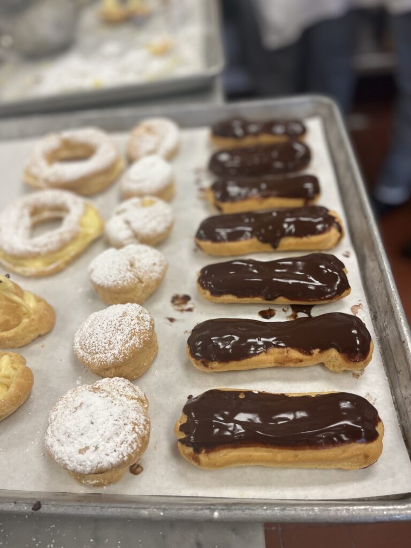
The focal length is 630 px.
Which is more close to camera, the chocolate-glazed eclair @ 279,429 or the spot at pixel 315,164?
chocolate-glazed eclair @ 279,429
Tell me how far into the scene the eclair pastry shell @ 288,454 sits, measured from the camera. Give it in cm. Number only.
40.3
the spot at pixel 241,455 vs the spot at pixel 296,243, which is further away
spot at pixel 296,243
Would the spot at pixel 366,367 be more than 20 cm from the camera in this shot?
yes
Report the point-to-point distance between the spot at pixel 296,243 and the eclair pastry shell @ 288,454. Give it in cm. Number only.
18.3
